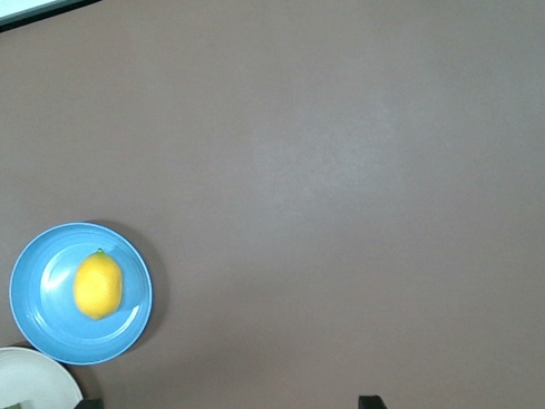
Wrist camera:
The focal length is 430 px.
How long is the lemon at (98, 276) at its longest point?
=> My estimate is 9.2 centimetres.
